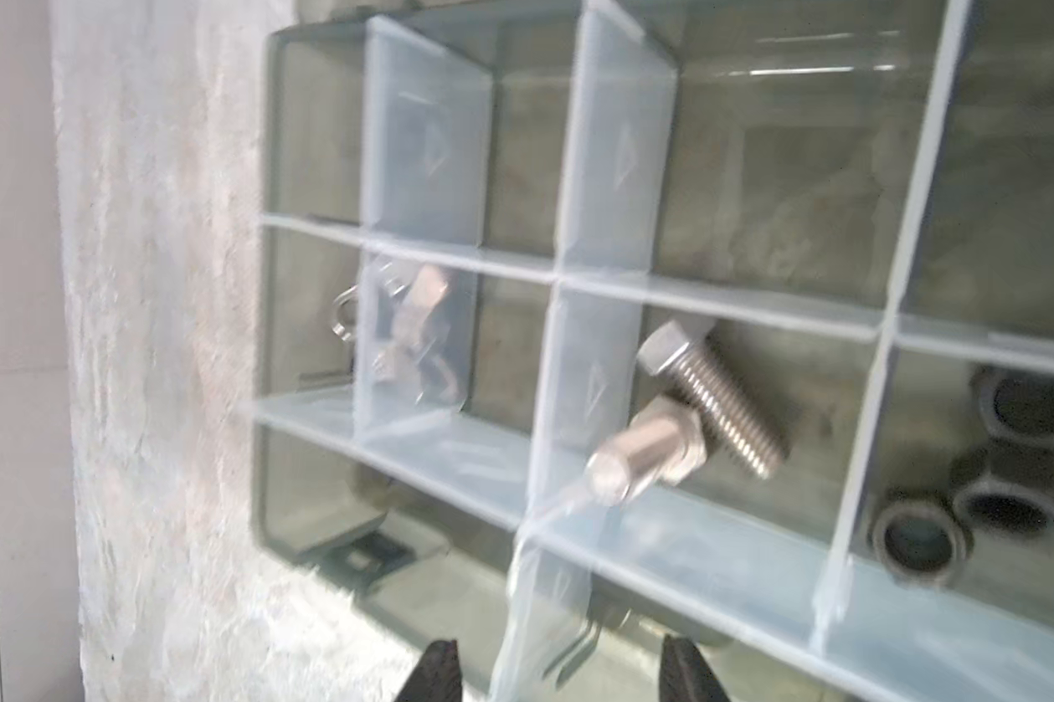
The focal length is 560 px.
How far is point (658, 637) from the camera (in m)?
0.199
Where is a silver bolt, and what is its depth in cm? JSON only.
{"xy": [672, 356], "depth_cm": 16.2}
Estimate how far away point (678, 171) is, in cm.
18.0
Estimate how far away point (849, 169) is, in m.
0.155
